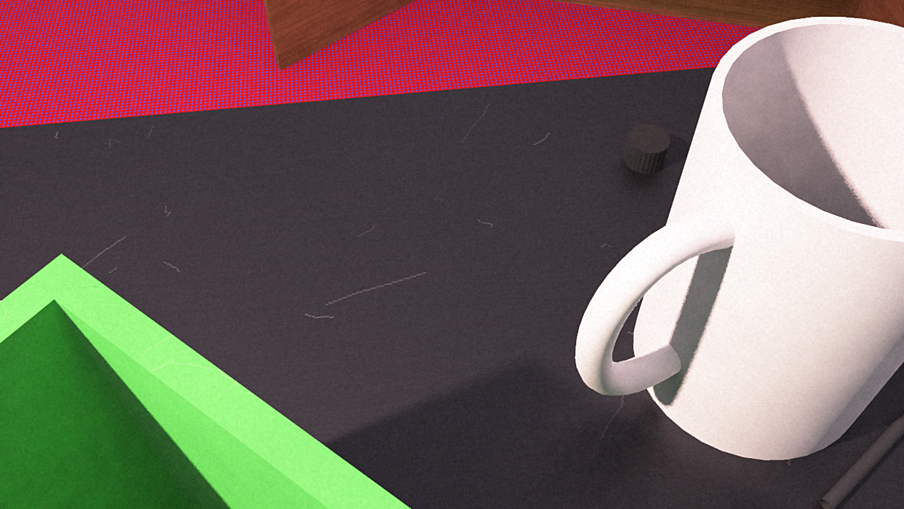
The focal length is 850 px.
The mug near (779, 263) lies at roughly 20 centimeters from the camera.
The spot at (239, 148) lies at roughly 35 centimeters from the camera.
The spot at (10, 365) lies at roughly 16 centimeters from the camera.
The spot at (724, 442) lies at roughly 26 centimeters from the camera.
